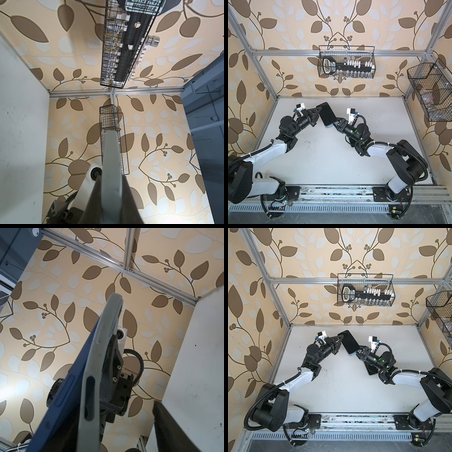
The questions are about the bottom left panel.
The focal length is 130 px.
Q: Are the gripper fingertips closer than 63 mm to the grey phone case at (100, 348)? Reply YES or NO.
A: YES
